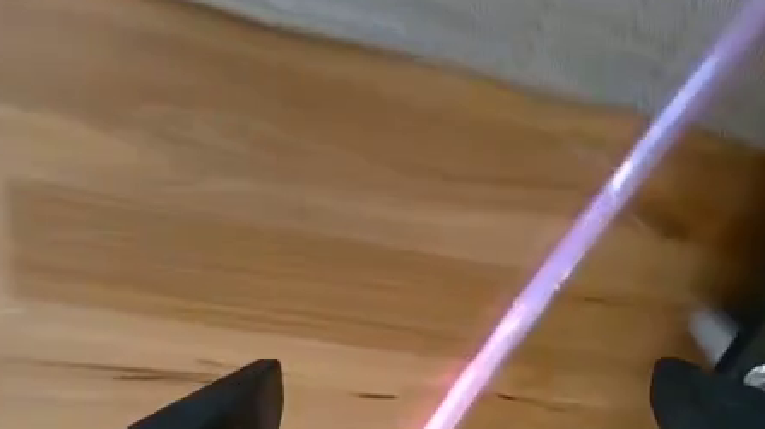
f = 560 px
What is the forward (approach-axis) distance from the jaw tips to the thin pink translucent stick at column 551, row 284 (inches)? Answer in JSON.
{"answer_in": 2}

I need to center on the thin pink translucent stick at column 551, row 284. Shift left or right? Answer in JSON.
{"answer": "right"}

